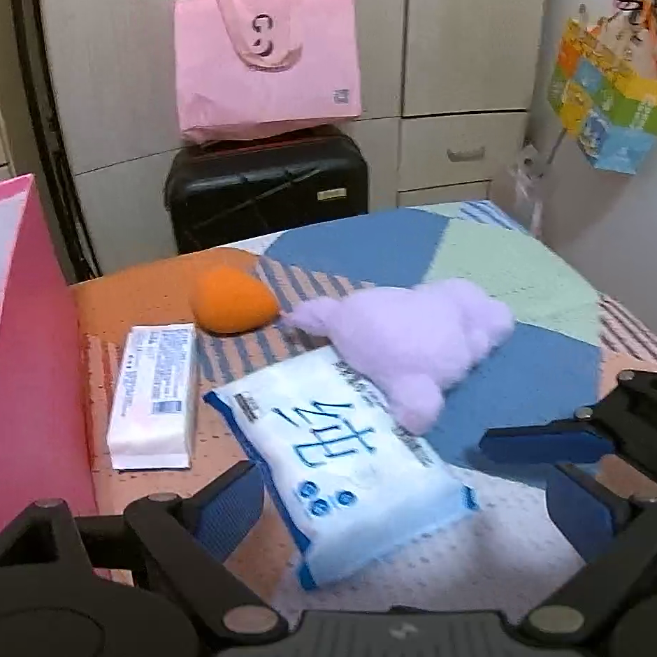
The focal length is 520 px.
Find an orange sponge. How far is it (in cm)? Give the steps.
Location: (234, 299)
Opposite edges: (192, 309), (269, 288)
Size in pixels = sqrt((269 - 192)^2 + (309 - 288)^2) = 80 px
Physical size ≈ 4.7 cm
Distance from the camera = focal length * physical size / size in pixels = 520 * 4.7 / 80 = 30.6 cm
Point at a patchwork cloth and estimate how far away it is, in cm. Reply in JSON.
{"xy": [506, 264], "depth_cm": 37.6}
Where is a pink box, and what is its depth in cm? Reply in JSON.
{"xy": [30, 363], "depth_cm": 17.2}
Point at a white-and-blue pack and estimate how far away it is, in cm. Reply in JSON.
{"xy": [353, 467], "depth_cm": 21.8}
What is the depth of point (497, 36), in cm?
99.0
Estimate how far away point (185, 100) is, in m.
0.730
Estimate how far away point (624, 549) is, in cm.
7.8
